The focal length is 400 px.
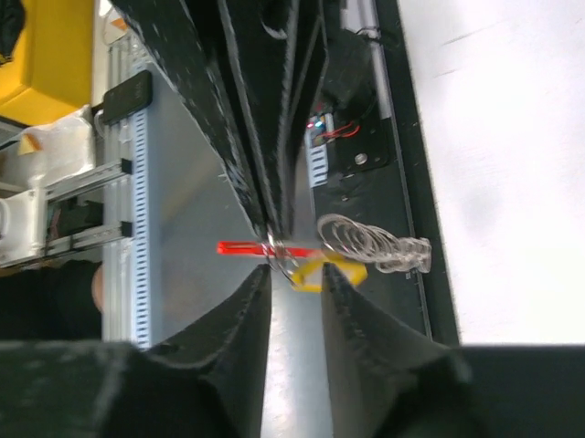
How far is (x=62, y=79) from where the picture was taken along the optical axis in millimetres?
2074

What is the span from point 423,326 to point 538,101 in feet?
0.935

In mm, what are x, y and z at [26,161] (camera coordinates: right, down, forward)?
(-1567, -336, 2331)

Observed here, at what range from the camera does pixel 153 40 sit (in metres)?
0.109

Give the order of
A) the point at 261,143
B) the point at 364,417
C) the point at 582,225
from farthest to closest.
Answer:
the point at 582,225
the point at 261,143
the point at 364,417

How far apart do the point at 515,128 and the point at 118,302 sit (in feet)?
2.265

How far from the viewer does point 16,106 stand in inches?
80.26

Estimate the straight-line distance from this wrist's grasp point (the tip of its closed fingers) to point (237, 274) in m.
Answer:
0.465

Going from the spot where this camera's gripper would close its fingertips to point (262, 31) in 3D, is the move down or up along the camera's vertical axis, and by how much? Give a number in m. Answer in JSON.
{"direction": "up", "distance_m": 0.070}

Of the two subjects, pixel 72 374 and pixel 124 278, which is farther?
pixel 124 278

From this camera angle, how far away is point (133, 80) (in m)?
0.780

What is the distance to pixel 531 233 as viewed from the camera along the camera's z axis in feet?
1.364

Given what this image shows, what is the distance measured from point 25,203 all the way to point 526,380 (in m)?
0.991

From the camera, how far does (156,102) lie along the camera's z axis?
2.484 ft

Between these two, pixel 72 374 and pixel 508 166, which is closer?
pixel 72 374

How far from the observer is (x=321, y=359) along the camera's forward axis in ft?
1.696

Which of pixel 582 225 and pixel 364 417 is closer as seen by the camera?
pixel 364 417

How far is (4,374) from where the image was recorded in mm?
32

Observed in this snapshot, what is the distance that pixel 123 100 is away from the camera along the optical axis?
0.792 metres

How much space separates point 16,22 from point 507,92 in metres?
2.319

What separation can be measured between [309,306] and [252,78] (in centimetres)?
45.4

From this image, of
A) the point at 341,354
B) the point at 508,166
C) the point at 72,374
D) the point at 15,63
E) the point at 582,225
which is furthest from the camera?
the point at 15,63

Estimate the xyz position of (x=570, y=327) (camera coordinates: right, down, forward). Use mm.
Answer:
(279, 109, 386)

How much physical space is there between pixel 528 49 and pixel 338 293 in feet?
1.559

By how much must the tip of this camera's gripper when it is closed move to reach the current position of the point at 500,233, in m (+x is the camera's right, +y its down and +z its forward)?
(0.229, -0.003, 0.282)

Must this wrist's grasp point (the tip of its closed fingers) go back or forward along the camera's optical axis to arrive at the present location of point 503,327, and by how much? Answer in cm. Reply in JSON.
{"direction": "forward", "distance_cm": 26.6}

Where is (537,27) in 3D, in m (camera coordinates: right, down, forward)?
(0.280, -0.220, 0.445)
